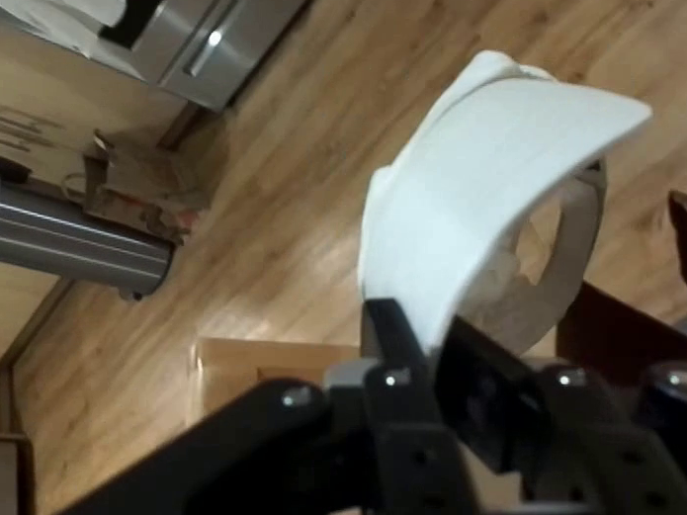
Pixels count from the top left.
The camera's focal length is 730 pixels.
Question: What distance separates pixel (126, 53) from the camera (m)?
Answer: roughly 2.07 m

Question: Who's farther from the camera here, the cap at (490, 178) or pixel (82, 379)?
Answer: pixel (82, 379)

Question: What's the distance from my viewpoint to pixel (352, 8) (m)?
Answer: roughly 2.03 m

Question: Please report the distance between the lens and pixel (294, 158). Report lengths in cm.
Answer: roughly 207 cm

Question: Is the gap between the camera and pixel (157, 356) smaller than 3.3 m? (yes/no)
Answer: yes

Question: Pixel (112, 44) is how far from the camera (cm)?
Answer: roughly 203 cm

